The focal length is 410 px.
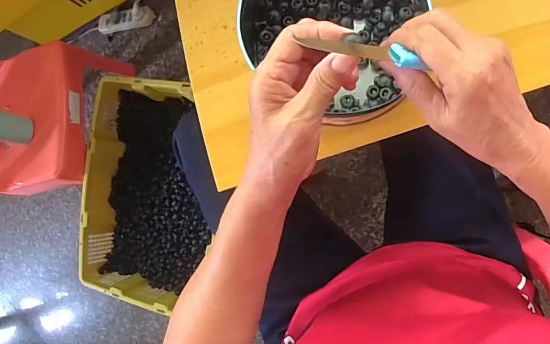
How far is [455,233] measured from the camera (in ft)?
1.627

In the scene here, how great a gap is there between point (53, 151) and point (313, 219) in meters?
0.619

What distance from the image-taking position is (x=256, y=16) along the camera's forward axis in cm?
42.3

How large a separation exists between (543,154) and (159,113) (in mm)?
826

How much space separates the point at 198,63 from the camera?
475 millimetres

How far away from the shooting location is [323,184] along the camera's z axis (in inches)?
38.05

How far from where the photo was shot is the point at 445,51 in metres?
0.242

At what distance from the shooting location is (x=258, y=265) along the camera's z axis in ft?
1.140

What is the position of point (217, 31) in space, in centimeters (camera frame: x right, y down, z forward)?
(-7.3, -16.5, 46.7)

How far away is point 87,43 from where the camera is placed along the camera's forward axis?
3.735 feet

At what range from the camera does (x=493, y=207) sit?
1.656ft

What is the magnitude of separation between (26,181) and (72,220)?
0.342 meters

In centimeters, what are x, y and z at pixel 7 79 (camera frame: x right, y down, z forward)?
(-67.8, -20.6, 83.3)

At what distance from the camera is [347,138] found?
438 millimetres

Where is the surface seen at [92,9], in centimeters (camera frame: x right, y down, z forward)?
(-56.5, -46.1, 106.1)
